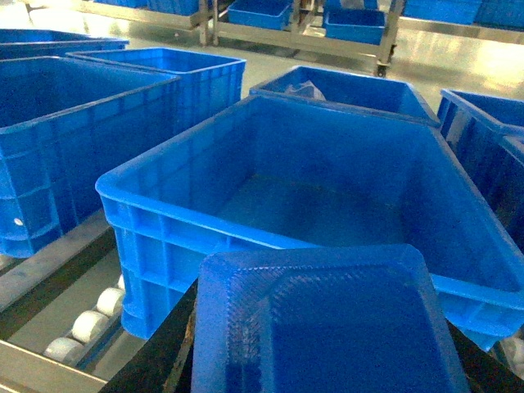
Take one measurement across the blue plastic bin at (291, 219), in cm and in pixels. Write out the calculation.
Real span ~ 32.1 cm
Opposite edges: (105, 213), (501, 226)
Span in the image = sqrt((501 - 105)**2 + (226 - 213)**2) = 396 px
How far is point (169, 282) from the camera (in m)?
0.267
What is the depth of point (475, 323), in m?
0.207
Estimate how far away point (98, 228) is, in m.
0.431
